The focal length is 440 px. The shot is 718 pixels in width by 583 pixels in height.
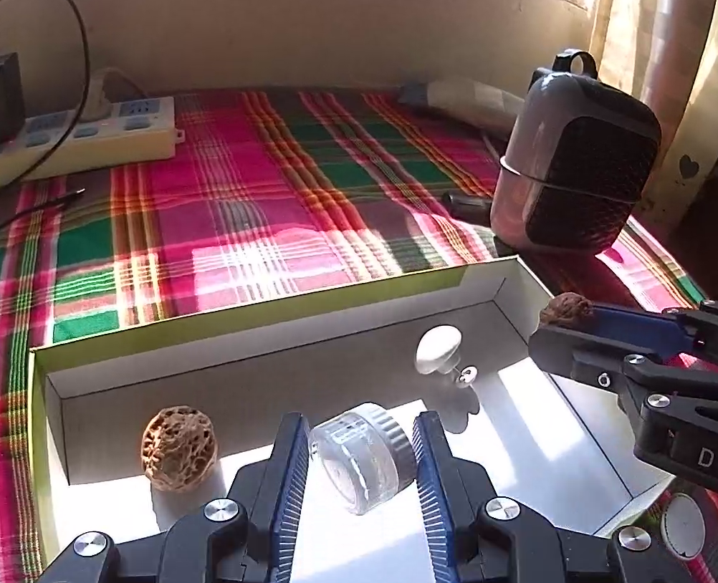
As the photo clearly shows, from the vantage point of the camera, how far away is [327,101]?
17.51 inches

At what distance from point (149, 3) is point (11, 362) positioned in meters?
0.350

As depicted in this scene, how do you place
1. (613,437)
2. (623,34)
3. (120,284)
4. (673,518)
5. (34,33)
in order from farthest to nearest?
(623,34) > (34,33) > (120,284) > (613,437) > (673,518)

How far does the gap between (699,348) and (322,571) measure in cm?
17.5

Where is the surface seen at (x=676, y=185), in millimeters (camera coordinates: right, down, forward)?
(654, -228, 725)

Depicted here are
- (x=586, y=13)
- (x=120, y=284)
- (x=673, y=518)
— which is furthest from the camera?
(x=586, y=13)

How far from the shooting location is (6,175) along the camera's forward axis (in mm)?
245

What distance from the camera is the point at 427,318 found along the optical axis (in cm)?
23.4

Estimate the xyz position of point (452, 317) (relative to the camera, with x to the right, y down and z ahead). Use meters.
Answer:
(0.051, 0.014, 0.239)

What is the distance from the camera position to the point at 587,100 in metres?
0.225

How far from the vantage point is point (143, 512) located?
13.4 cm

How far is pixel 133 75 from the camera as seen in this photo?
1.196 feet

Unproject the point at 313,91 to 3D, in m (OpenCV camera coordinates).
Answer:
(-0.050, -0.223, 0.454)

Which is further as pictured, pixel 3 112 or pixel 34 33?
pixel 34 33

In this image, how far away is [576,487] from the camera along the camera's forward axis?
176 mm

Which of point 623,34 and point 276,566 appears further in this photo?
point 623,34

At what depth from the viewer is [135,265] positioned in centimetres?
22.0

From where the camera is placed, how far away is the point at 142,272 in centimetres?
21.8

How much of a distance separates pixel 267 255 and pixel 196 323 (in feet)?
0.292

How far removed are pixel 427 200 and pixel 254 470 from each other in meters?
0.276

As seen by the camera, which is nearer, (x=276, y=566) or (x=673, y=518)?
(x=276, y=566)

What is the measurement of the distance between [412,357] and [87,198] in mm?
235

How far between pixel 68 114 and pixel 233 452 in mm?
311
